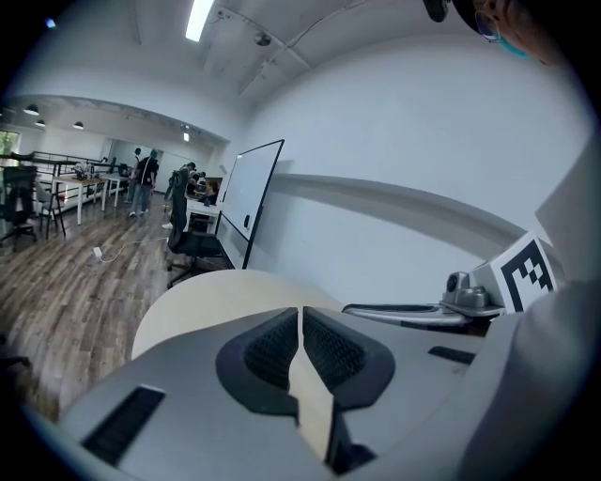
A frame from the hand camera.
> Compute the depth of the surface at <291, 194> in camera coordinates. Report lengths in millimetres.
1322
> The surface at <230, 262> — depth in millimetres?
2227
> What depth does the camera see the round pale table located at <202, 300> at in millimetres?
499
